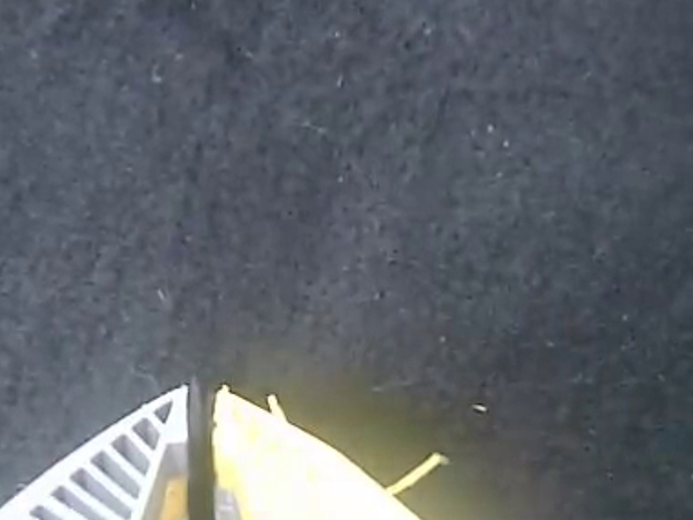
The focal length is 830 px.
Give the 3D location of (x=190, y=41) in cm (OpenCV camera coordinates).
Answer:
(-2.4, -3.4, 12.8)

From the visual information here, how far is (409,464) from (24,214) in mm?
70

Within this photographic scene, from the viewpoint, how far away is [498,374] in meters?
0.12

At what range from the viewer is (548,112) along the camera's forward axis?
12.7cm

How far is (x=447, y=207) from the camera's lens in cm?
12.6

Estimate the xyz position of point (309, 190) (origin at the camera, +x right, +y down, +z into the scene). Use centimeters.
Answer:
(-0.6, -1.0, 12.6)

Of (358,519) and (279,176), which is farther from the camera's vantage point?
(279,176)

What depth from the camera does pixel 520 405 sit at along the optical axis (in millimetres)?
124

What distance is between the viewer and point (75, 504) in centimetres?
9.6

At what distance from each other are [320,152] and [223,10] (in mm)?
27

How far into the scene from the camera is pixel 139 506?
0.10 m

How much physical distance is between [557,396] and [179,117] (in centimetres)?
7.0

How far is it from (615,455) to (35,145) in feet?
0.32

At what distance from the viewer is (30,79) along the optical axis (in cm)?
12.8

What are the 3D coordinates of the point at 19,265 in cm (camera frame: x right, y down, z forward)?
(-5.1, 0.1, 12.6)

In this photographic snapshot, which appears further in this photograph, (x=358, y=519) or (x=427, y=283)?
(x=427, y=283)

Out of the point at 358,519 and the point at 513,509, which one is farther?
the point at 513,509

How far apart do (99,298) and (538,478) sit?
0.07 m

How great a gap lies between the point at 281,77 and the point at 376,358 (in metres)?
0.04

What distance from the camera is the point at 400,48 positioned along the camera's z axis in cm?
12.8

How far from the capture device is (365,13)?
0.13 metres
